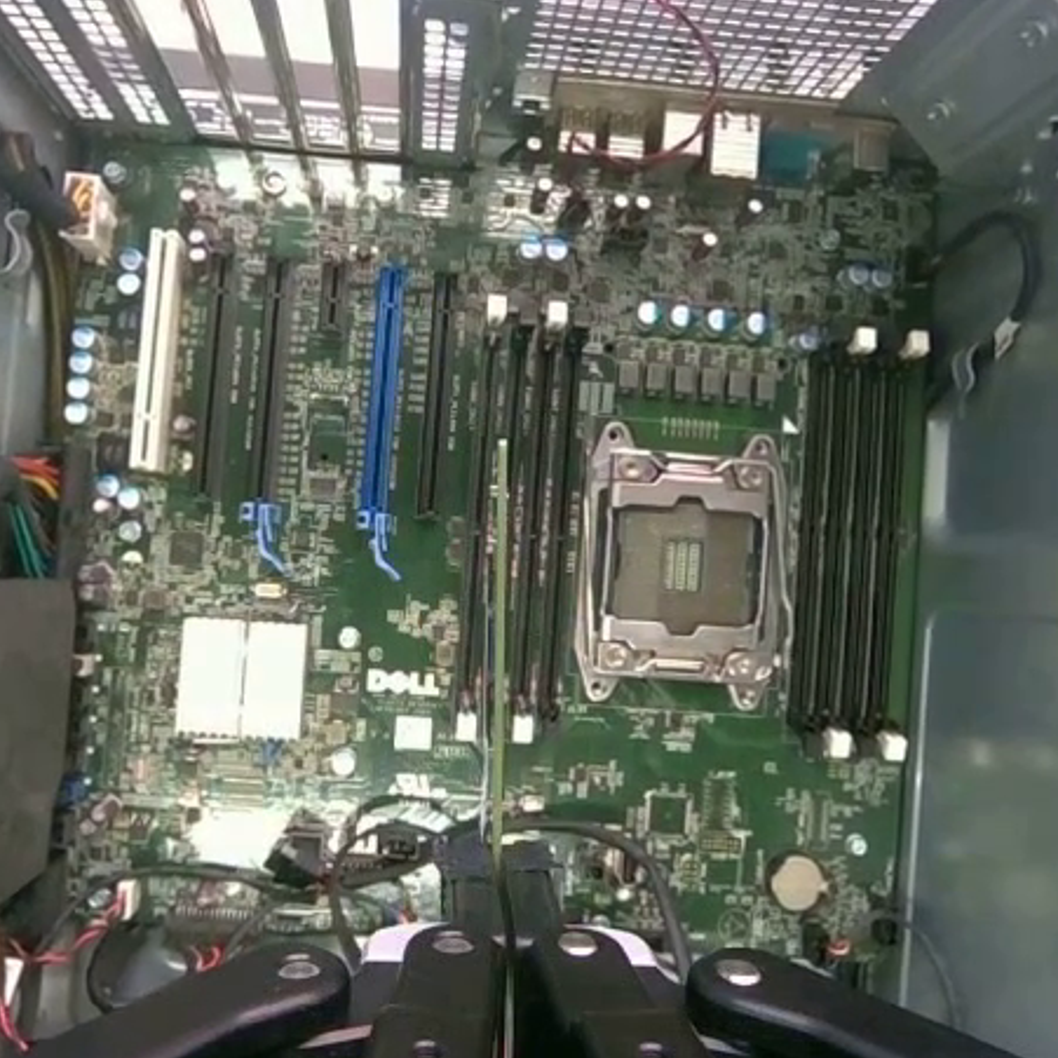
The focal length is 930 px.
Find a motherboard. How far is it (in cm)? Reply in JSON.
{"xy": [322, 353], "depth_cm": 34.3}
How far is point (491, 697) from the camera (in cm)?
33.9
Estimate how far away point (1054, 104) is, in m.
0.258
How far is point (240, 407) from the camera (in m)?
0.340
